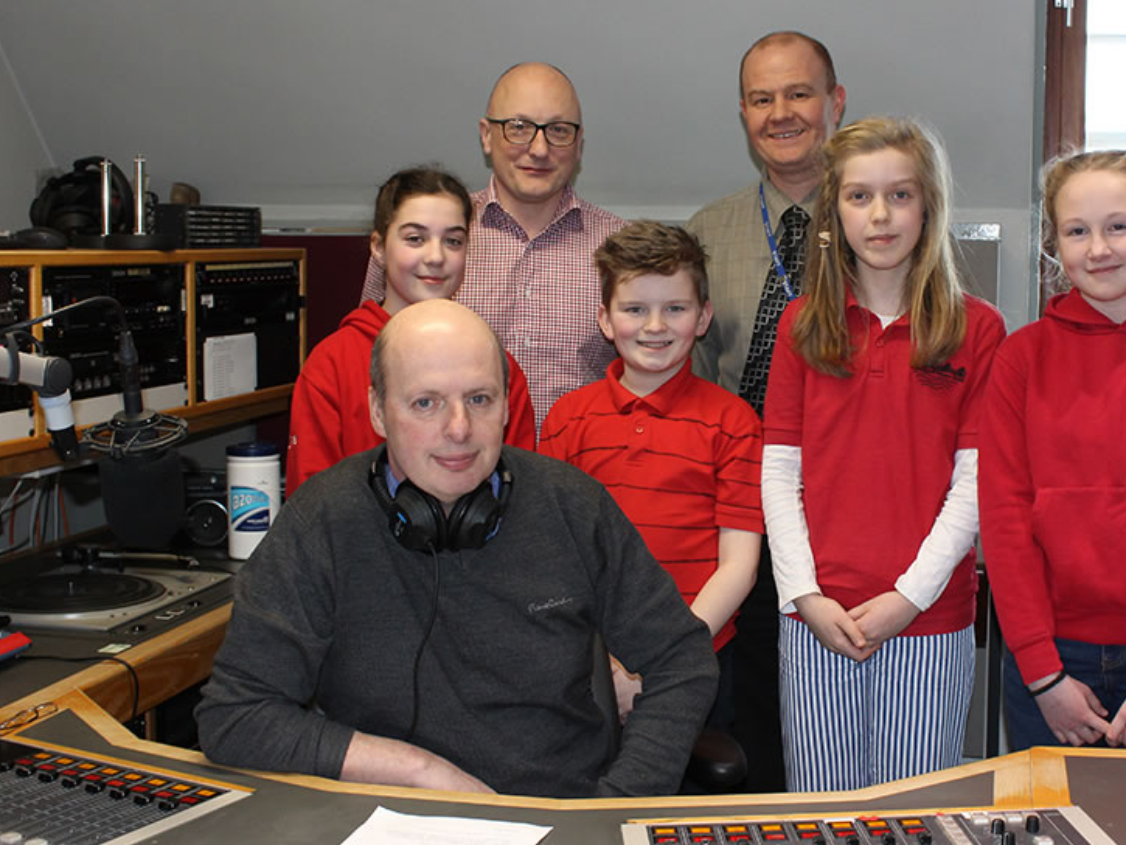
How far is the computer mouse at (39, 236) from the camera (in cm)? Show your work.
Opposite edges: (14, 238), (67, 238)
Physical size across the line of sight ~ 10.3 cm
Apparent size = 67 - 14 = 53 px
Focal length ~ 1310 px
Distance from the camera = focal length * physical size / apparent size = 1310 * 10.3 / 53 = 254.6 cm
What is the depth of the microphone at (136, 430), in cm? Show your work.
Opposite edges: (123, 308), (117, 543)
Physical size across the line of sight ~ 31.3 cm
Apparent size = sqrt((123 - 117)**2 + (543 - 308)**2) = 235 px
Distance from the camera = focal length * physical size / apparent size = 1310 * 31.3 / 235 = 174.5 cm
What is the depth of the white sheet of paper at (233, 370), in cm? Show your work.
Opposite edges: (230, 334), (230, 397)
Physical size across the line of sight ~ 15.8 cm
Apparent size = 397 - 334 = 63 px
Distance from the camera = focal length * physical size / apparent size = 1310 * 15.8 / 63 = 328.5 cm
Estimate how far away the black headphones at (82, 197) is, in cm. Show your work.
Opposite edges: (29, 207), (134, 207)
Physical size across the line of sight ~ 23.5 cm
Apparent size = 134 - 29 = 105 px
Distance from the camera = focal length * physical size / apparent size = 1310 * 23.5 / 105 = 293.2 cm
